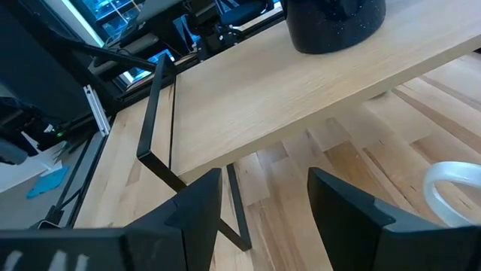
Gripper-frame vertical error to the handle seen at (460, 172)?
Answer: 2.1 cm down
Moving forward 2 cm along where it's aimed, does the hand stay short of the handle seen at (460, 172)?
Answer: yes
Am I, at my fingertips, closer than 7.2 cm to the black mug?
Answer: no
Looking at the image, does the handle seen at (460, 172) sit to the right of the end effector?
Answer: yes
